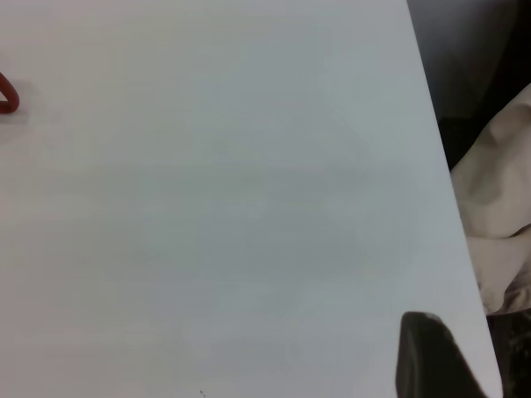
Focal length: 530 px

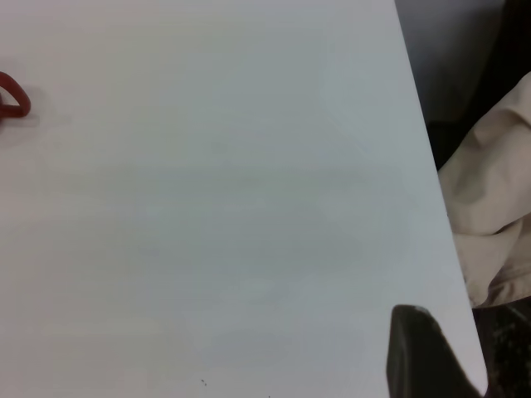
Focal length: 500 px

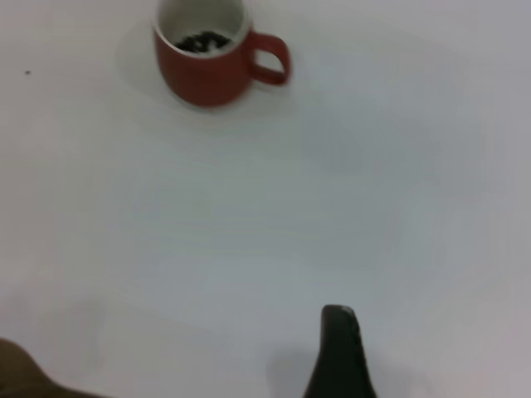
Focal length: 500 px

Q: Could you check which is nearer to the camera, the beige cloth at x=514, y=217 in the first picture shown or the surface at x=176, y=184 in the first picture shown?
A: the surface at x=176, y=184 in the first picture shown
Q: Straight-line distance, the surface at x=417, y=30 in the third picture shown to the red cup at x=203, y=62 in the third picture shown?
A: roughly 0.247m
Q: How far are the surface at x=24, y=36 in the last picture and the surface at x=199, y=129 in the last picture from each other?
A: roughly 0.201m
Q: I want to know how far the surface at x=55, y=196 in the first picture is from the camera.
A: roughly 0.522m
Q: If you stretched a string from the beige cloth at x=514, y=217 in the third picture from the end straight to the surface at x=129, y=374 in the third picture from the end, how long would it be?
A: roughly 0.613m
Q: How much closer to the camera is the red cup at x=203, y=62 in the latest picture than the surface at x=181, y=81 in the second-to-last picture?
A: 0.184m
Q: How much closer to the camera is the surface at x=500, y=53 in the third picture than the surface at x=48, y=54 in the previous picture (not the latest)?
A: 0.082m
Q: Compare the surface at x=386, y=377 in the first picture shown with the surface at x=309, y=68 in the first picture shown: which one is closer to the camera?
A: the surface at x=386, y=377 in the first picture shown
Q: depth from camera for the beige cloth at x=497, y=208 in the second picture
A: roughly 0.802m
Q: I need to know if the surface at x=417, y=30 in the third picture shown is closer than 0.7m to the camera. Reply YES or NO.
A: YES
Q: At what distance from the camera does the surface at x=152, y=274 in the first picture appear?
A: roughly 0.489m
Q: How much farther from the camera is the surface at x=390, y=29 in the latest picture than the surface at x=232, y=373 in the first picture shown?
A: 0.080m
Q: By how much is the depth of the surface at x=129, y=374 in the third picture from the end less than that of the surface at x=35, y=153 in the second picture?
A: 0.099m
